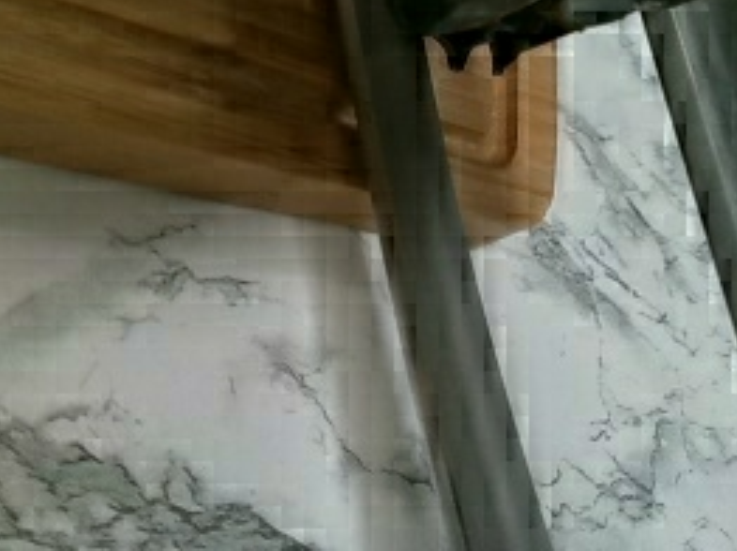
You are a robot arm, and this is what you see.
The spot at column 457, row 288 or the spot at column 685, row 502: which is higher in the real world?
the spot at column 457, row 288
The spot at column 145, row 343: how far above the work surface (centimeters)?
~0.0 centimeters
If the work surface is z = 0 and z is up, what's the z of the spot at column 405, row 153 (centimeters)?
~3.6 centimeters
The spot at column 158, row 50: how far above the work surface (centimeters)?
~1.9 centimeters
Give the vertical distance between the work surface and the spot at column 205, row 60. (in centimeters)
~1.9 centimeters
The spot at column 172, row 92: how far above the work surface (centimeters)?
~1.9 centimeters
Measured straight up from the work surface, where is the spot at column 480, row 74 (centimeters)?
~1.9 centimeters
